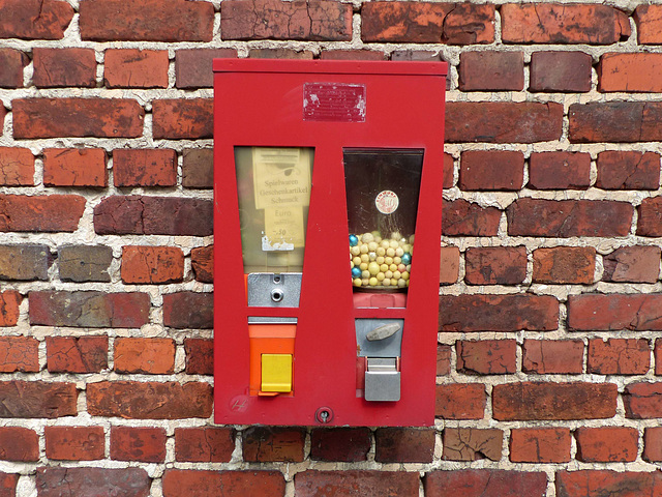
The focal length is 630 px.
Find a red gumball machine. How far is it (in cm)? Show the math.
Pixel: (328, 239)
Edges: (322, 422), (331, 62)
Apparent span = sqrt((331 - 322)^2 + (422 - 62)^2) = 360 px
Actual span ≈ 60.1 cm
Distance = focal length * actual span / apparent span = 630 * 60.1 / 360 = 105.2 cm
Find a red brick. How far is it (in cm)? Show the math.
Pixel: (77, 118)
Edges: (13, 117), (144, 118)
Apparent span = sqrt((144 - 13)^2 + (118 - 117)^2) = 131 px
Actual span ≈ 25.0 cm
Distance = focal length * actual span / apparent span = 630 * 25.0 / 131 = 120.2 cm
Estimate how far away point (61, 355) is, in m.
1.239
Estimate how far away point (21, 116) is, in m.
1.213
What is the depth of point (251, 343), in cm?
105.7
